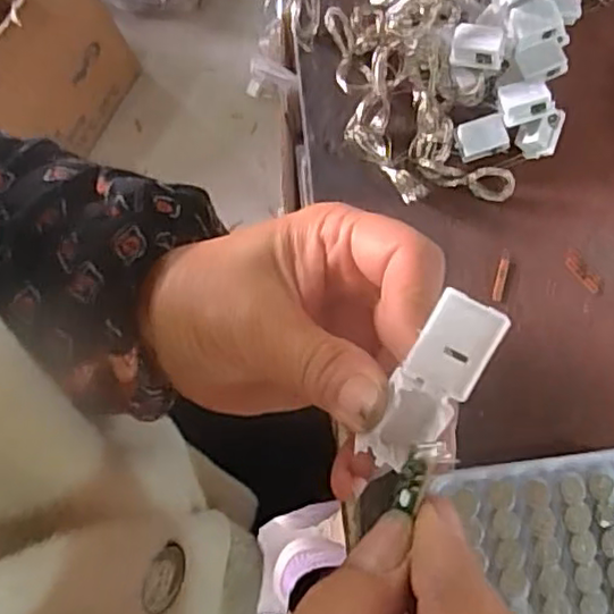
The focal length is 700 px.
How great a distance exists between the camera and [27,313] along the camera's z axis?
27.4cm

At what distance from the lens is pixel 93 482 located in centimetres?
27.0

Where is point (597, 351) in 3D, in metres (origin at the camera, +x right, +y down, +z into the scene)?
(0.146, 0.022, 0.340)

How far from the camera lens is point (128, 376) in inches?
10.61

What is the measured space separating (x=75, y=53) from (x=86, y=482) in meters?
0.910

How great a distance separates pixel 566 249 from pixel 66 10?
2.838ft

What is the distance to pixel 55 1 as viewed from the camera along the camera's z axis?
0.966 m

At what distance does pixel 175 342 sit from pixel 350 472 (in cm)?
7.3

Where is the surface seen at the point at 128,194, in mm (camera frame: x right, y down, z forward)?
(-63, -42, 266)

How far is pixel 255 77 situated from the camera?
113.7cm

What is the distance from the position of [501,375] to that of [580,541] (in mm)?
80

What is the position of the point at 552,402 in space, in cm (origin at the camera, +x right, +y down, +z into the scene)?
(12.1, 4.6, 33.9)

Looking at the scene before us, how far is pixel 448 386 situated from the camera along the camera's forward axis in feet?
0.638

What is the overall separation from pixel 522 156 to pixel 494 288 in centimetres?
7.4

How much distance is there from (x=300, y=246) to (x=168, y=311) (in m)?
0.048

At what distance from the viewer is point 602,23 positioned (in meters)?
0.374

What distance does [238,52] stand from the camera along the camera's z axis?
1.193m

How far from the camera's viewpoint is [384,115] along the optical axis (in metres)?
0.363
